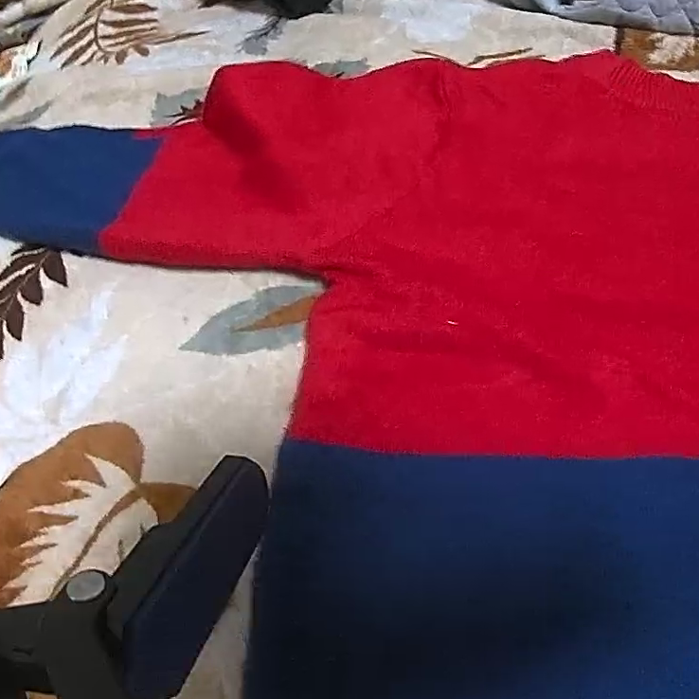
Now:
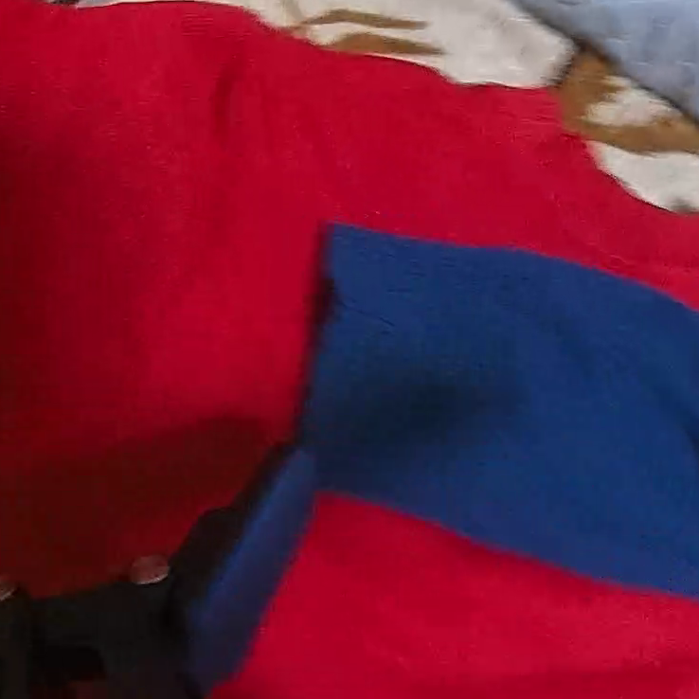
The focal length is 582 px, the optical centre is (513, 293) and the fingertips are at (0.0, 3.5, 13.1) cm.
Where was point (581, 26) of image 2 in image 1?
[612, 14]
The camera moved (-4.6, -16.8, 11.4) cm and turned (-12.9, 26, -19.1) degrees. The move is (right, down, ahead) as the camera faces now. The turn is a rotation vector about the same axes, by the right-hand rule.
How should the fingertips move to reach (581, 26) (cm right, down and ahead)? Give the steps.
Match in image 1: (612, 14)
Lens distortion: too large to triangulate
Depth ≈ 24.1 cm
Right of the camera ≈ 3.0 cm
Down from the camera ≈ -12.0 cm
Offset = (right, down, depth) − fingertips = (3.0, -12.0, 24.1) − (0.0, 3.5, 13.1) = (3.0, -15.5, 11.0) cm
Between the fingers? no
